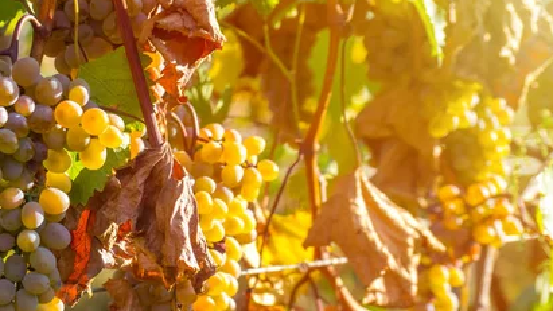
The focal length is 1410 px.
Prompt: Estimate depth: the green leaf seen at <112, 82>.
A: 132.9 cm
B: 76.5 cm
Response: B

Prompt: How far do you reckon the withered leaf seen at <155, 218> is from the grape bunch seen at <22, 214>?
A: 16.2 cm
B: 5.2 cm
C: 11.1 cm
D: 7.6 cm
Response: D

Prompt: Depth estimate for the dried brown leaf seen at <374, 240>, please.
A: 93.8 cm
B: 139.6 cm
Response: A

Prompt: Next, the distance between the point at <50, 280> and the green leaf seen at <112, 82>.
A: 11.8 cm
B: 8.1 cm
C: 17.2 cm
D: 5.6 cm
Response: A

